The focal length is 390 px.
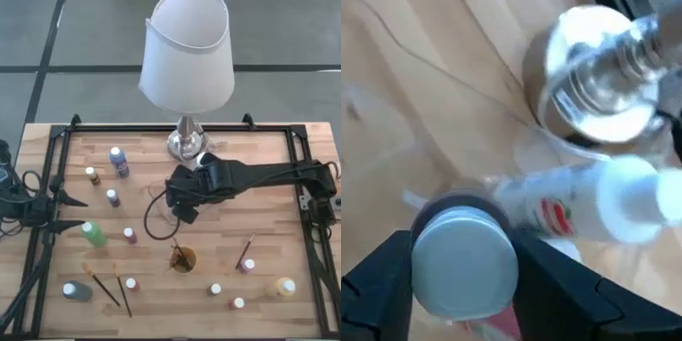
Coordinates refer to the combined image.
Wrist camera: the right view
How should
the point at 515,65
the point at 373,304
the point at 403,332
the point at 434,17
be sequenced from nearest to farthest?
the point at 373,304 < the point at 403,332 < the point at 434,17 < the point at 515,65

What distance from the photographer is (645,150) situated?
16.05 inches

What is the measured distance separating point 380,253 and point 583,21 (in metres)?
0.354

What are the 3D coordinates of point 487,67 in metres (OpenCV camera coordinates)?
(-0.023, -0.094, 0.359)

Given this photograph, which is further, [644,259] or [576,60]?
[644,259]

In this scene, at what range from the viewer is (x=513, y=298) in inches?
3.87

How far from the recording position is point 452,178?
33.0cm

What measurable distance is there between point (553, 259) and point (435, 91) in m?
0.269

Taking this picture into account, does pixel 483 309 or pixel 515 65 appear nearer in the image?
pixel 483 309

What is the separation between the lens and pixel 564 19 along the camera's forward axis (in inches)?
14.89

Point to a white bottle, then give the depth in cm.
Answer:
[589,202], 22.6 cm

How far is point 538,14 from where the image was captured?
15.45 inches

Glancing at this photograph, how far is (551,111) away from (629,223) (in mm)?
153

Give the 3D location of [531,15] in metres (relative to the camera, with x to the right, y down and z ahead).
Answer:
(0.017, -0.148, 0.388)

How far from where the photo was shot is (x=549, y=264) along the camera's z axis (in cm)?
8.6

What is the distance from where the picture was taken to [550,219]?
0.261m

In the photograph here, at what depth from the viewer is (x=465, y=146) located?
0.340 m

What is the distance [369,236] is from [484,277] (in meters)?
0.224
